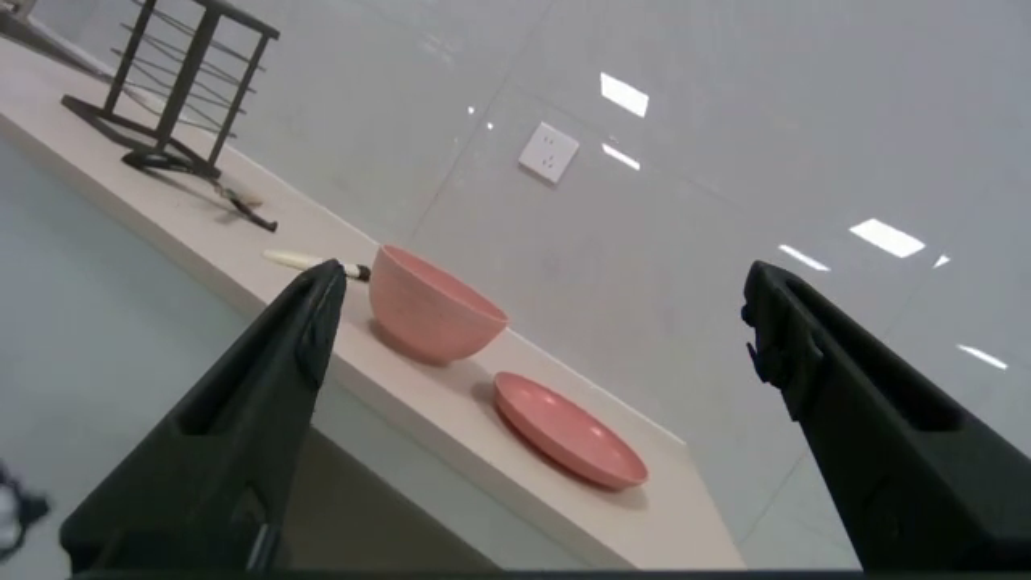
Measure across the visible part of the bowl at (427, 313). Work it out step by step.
Physical span ~ 12.1 cm
Edge pixels: (369, 280), (483, 346)
Span in pixels = sqrt((483 - 369)**2 + (346 - 280)**2) = 132 px
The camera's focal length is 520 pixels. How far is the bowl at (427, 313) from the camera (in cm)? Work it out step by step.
Depth = focal length * physical span / span in pixels = 520 * 12.1 / 132 = 47.7 cm
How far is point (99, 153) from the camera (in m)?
0.52
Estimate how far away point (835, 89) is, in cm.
84.0
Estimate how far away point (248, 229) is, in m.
0.54
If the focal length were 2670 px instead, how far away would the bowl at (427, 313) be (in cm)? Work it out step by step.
Depth = focal length * physical span / span in pixels = 2670 * 12.1 / 132 = 244.8 cm
